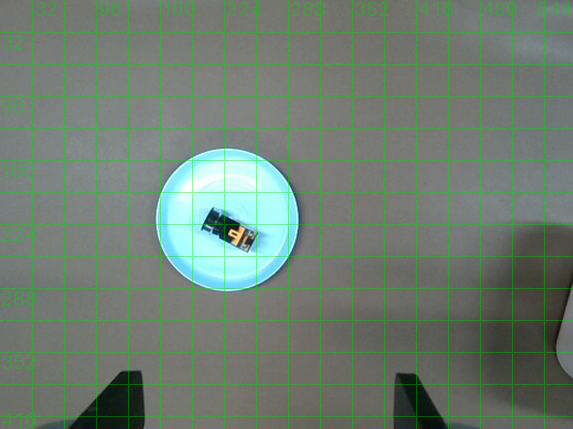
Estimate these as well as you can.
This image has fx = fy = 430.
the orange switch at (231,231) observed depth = 54 cm
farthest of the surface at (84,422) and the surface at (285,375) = the surface at (285,375)
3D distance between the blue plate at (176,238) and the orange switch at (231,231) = 9 cm
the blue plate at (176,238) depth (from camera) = 58 cm
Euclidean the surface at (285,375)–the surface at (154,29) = 50 cm
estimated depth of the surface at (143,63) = 58 cm
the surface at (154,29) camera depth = 58 cm
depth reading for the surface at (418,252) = 57 cm
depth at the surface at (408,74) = 57 cm
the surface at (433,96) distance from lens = 57 cm
